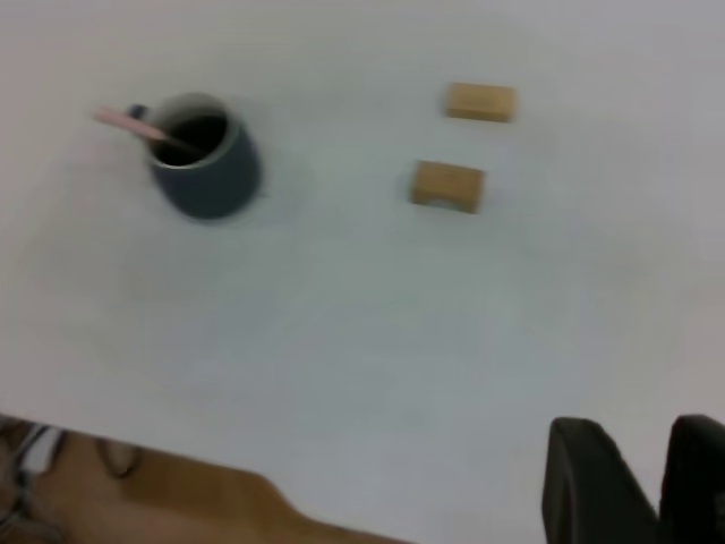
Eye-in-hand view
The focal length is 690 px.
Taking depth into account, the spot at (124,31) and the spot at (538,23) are 44.1 cm apart.
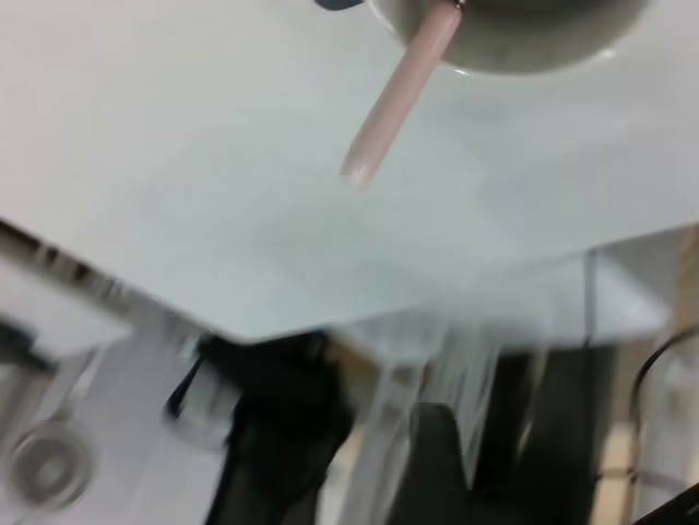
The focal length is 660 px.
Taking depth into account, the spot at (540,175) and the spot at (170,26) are 23.6 cm apart.
